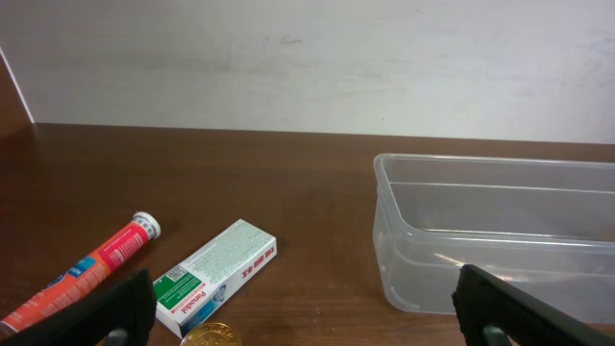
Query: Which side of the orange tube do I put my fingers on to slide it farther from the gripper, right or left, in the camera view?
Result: right
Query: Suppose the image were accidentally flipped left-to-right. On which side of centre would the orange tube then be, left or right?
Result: right
